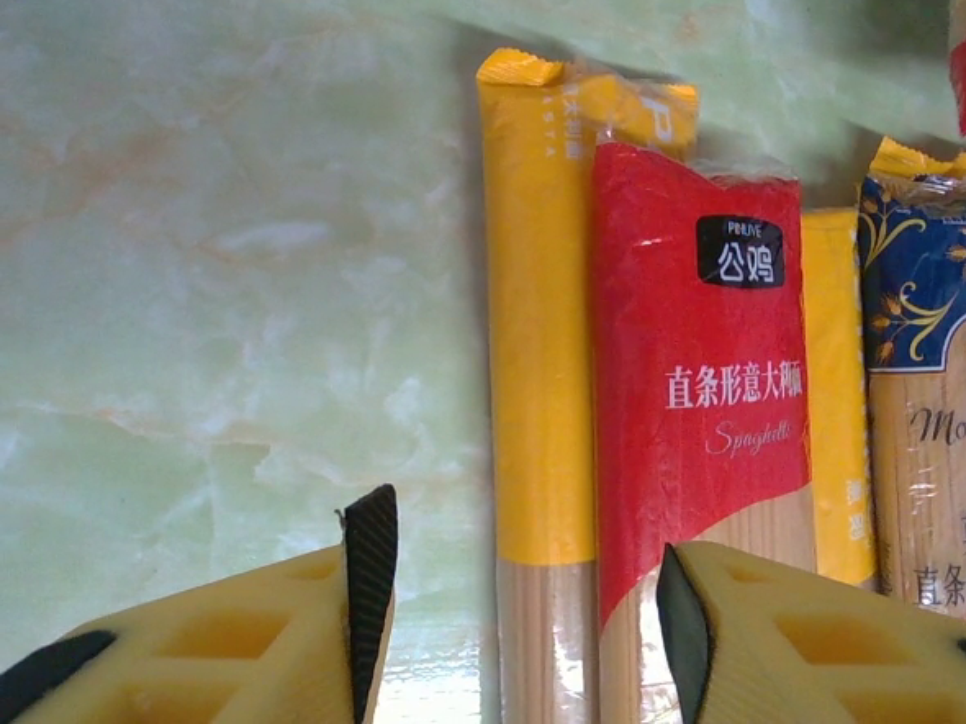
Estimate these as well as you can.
- Could you estimate how far the red spaghetti bag @ (696, 253) is from the fingertips of the gripper?
- 111 mm
- Is the yellow spaghetti bag @ (544, 108) within 24 mm of the gripper's line of approach? Return a boolean.
- False
- Which side of the fingers is the yellow pack @ (835, 372) on, and how far over?
- Right: 110 mm
